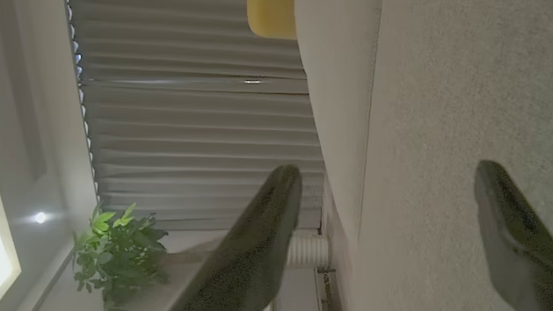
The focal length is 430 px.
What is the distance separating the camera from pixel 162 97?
160.12 inches

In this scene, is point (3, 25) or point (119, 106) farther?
point (119, 106)

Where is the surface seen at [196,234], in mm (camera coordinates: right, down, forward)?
(-744, 761, 4530)

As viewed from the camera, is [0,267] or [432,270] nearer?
[432,270]

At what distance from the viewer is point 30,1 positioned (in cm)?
367.1

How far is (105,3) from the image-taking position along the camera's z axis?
374.7 centimetres

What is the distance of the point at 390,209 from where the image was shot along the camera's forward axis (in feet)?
1.015

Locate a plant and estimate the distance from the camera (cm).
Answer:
[119, 261], 361.2 cm

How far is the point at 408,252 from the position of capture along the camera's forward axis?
268mm

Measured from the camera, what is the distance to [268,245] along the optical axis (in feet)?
0.284

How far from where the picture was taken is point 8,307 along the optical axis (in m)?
3.659

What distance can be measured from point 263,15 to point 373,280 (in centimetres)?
267.5

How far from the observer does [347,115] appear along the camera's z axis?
27.99 inches

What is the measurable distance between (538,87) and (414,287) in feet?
0.532

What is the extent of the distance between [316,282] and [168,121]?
6.353 feet

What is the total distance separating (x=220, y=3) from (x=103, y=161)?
5.835 ft

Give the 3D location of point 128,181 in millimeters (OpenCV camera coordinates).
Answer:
(-1318, 234, 4422)
